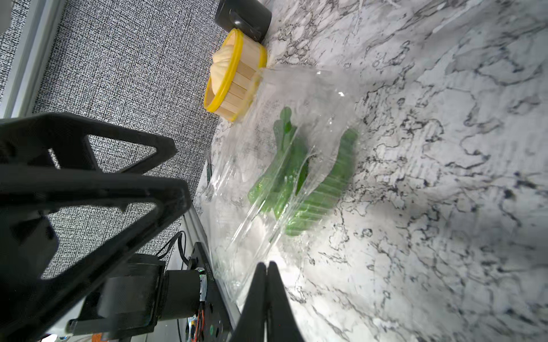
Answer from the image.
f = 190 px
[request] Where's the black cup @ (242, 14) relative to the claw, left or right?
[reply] Left.
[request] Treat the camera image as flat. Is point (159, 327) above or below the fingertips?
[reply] Below.
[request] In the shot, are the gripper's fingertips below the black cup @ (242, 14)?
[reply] Yes.
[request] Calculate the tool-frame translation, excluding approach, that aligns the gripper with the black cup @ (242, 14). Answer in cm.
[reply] Left: 5.0 centimetres and up: 16.7 centimetres.
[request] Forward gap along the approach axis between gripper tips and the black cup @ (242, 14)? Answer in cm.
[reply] 40.0 centimetres.
